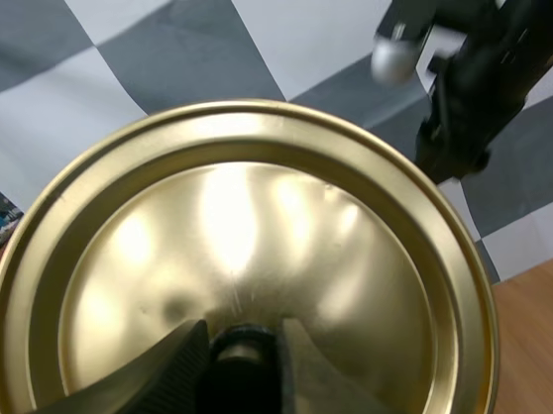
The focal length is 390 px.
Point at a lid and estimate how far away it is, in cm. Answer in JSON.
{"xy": [259, 212], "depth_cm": 15.1}
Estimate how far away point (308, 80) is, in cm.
47.6
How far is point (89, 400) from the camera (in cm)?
7.0
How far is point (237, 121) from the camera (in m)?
0.146
